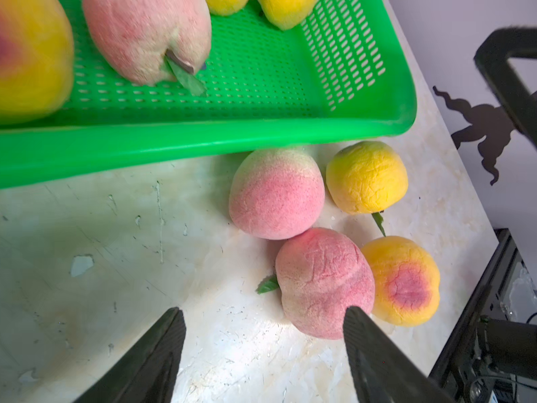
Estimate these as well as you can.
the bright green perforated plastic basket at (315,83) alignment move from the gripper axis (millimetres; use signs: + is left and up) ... -72, 76
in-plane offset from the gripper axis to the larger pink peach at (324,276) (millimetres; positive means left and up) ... -45, -31
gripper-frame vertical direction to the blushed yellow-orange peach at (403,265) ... down
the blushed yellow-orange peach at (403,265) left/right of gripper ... right
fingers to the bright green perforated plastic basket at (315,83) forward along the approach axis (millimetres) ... 261
